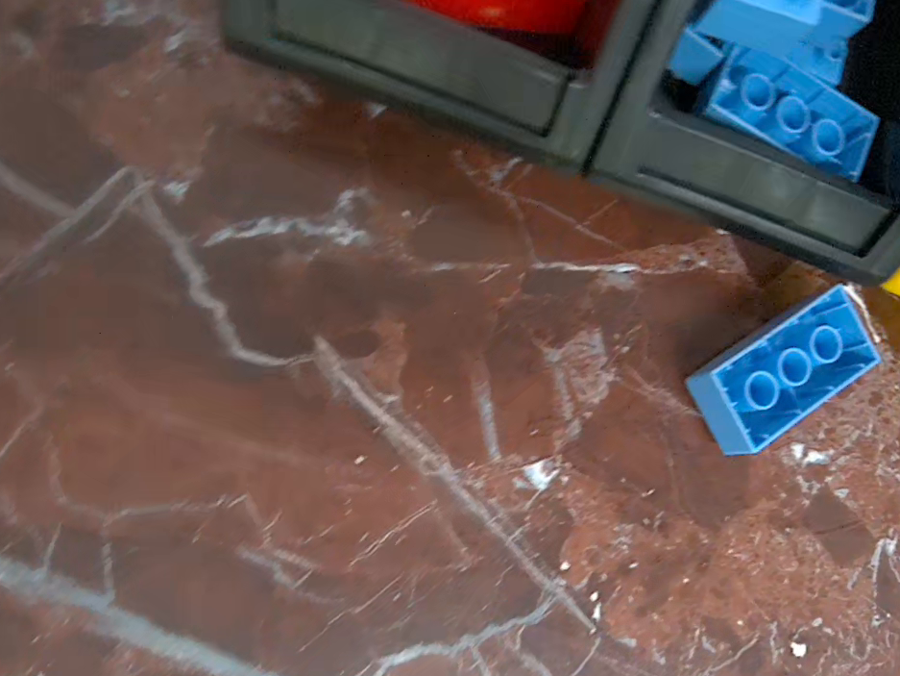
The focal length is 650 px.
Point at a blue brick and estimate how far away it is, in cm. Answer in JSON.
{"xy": [768, 382], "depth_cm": 23.6}
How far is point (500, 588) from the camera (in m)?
0.233
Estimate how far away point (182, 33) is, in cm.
22.3
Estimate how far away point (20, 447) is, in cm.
20.5
